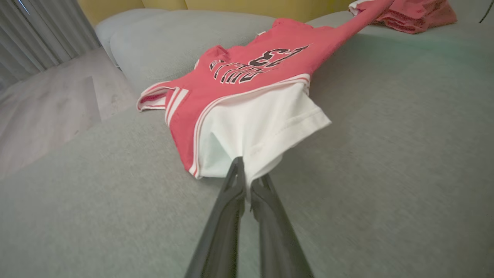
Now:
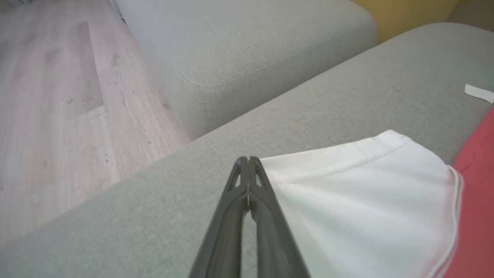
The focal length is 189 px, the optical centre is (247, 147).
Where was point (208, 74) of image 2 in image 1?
[162, 71]
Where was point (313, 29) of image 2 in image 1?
[236, 35]
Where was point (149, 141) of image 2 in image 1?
hidden
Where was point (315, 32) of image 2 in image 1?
[237, 37]
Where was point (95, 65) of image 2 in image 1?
[97, 104]
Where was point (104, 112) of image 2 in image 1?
hidden
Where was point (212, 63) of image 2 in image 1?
[164, 64]
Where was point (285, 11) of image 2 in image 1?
[218, 29]
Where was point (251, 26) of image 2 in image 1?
[193, 41]
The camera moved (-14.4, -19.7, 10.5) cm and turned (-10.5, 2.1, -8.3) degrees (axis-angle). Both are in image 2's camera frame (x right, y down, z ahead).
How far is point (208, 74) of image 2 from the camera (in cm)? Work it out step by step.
In image 1: (162, 71)
Lens distortion: small
Corrected for the turn = (162, 71) rotated by (10.5, -2.1, 8.3) degrees = (160, 11)
Parallax in y = 11 - 74 = -63 px
Pixels from centre = 11 - 147 = -136 px
Depth = (focal length * move down - pixels from centre * move ahead) / parallax = (189 * (-19.7) - (-136) * 10.5) / (-63) = (-3723.3 - (-1428)) / (-63) = -2295.3 / (-63) = 36.4 cm
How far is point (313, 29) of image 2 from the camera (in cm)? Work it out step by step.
In image 1: (236, 35)
Lens distortion: small
Corrected for the turn = (236, 35) rotated by (10.5, -2.1, 8.3) degrees = (248, -19)
Parallax in x = 248 - 313 = -65 px
Pixels from centre = 248 - 247 = 1 px
Depth = (focal length * move right - pixels from centre * move ahead) / parallax = (189 * (-14.4) - 1 * 10.5) / (-65) = (-2721.6 - 10.5) / (-65) = -2732.1 / (-65) = 42.0 cm
